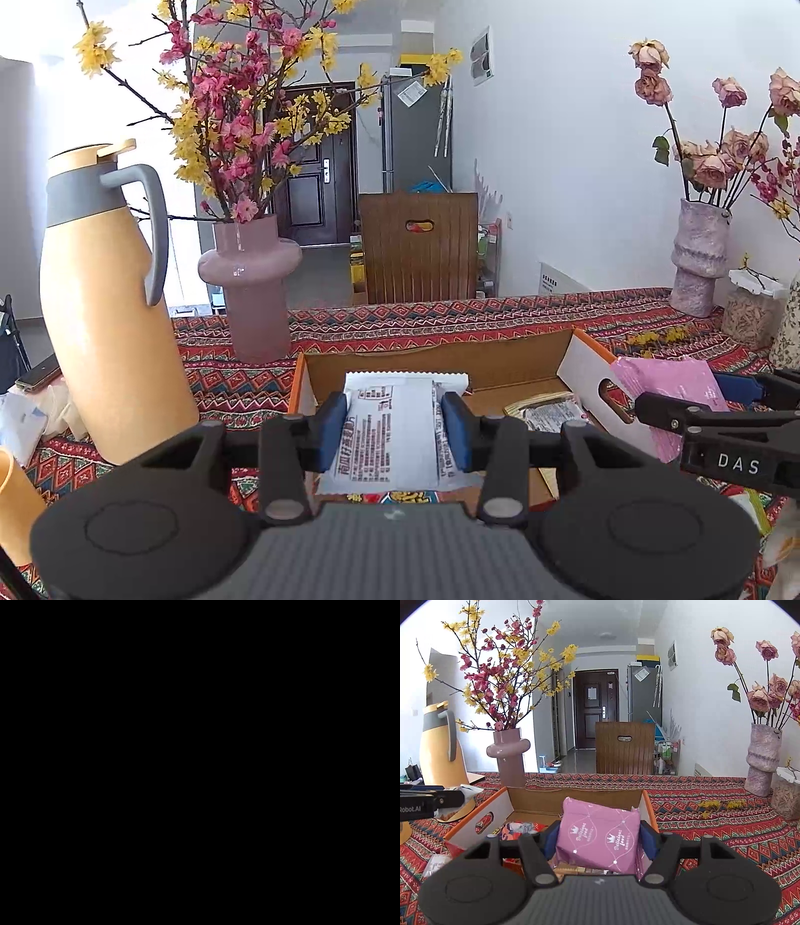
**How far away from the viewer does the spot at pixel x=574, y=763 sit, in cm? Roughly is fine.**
360

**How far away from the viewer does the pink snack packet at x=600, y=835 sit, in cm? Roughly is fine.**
12

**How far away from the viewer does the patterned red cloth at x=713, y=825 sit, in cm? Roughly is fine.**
35

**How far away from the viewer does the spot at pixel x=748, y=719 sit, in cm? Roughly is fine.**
68

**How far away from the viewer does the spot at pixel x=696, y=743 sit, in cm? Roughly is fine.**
142

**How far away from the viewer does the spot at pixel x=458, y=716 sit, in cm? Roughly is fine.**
268

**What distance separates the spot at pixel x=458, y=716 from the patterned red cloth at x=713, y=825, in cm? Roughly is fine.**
405

